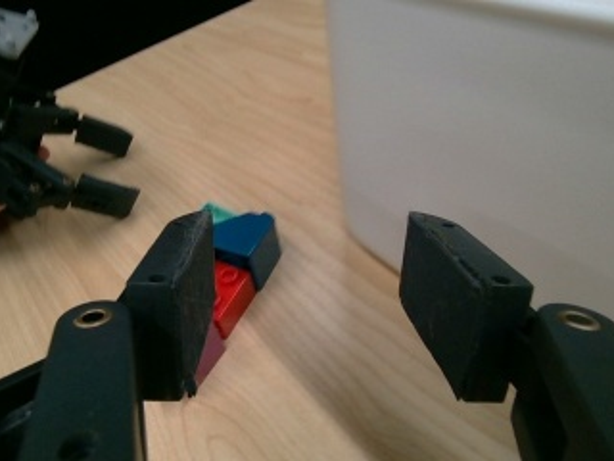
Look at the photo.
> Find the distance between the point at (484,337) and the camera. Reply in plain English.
0.076 m from the camera.
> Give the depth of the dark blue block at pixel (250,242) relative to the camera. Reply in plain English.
About 0.217 m from the camera.
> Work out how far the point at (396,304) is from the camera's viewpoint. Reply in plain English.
Around 0.221 m.
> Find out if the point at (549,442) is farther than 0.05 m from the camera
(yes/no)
Yes.
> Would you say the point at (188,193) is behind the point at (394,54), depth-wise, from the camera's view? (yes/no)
Yes.
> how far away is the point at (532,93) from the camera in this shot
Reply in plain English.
It's about 0.111 m away.
